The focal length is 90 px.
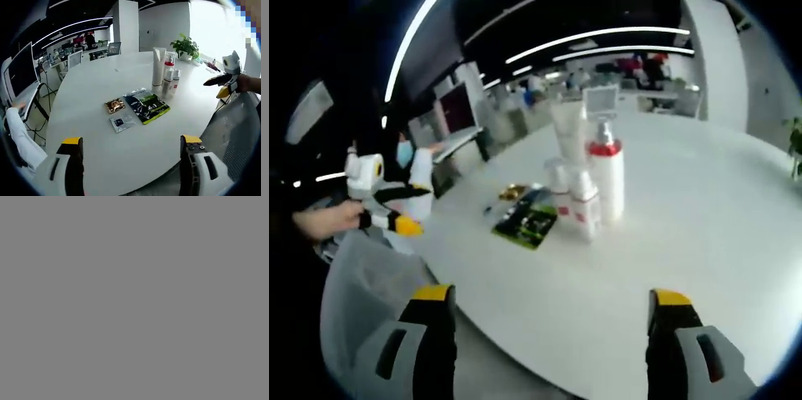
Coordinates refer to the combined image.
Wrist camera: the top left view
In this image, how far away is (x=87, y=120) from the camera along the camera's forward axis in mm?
253

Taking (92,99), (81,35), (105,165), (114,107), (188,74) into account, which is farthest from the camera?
(81,35)

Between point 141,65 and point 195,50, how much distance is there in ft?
2.453

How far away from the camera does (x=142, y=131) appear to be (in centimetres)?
22.5

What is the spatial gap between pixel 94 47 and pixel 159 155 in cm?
344.8

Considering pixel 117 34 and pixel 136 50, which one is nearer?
pixel 117 34

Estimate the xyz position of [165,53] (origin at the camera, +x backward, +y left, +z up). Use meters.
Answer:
(-0.268, -0.120, 0.165)

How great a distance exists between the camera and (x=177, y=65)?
688 mm

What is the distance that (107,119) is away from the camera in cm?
25.8

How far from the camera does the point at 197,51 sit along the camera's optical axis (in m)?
0.720

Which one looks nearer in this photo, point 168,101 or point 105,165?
point 105,165

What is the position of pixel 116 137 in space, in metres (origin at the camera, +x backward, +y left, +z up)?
(-0.212, 0.042, -0.105)

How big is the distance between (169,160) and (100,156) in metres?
0.170

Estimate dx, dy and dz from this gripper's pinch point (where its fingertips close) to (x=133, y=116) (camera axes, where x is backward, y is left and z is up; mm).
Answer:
(-143, -7, -6)

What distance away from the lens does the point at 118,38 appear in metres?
2.374

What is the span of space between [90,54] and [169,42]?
252.1 centimetres

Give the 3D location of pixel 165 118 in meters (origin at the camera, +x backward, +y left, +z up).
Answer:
(-0.254, -0.104, -0.064)

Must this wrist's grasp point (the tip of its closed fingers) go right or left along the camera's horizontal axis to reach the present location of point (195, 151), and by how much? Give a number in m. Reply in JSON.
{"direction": "right", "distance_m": 0.063}

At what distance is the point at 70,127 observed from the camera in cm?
22.6

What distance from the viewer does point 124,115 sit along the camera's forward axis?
269 mm

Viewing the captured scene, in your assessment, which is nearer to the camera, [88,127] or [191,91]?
[88,127]

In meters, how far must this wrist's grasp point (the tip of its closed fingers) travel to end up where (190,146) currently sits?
0.087

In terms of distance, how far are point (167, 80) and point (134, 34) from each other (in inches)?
118.49

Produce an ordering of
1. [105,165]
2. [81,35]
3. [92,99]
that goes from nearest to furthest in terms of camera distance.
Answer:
[105,165] → [92,99] → [81,35]

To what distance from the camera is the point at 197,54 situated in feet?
2.424

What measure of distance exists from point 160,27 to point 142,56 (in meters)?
2.511

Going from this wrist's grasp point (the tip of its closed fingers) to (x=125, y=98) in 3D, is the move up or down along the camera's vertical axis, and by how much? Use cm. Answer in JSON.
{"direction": "up", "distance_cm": 4.7}
